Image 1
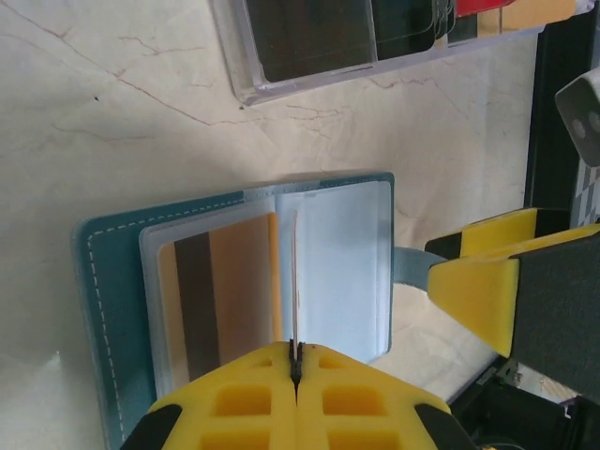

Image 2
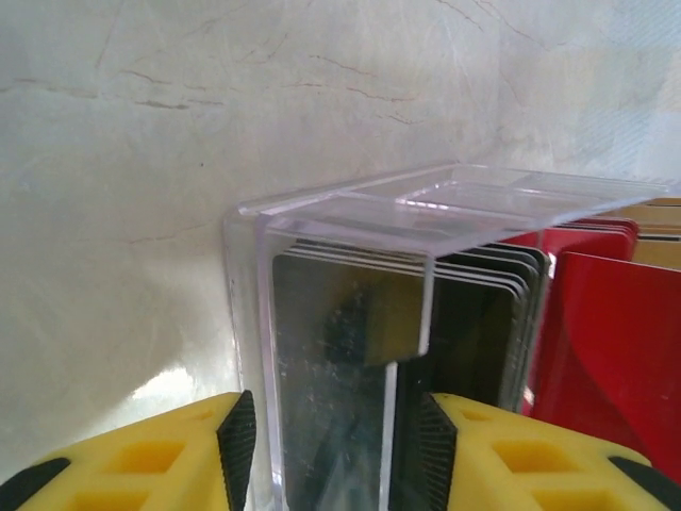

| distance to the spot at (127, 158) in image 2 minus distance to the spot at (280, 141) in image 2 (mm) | -22 |
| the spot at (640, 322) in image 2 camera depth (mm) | 96 |
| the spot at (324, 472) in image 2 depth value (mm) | 112 |
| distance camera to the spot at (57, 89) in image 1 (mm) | 91 |
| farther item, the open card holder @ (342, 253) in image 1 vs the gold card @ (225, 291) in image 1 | open card holder |
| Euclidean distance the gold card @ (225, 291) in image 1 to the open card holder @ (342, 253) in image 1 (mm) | 68 |
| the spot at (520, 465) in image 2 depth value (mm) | 70 |
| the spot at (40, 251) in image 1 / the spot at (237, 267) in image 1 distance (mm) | 54 |
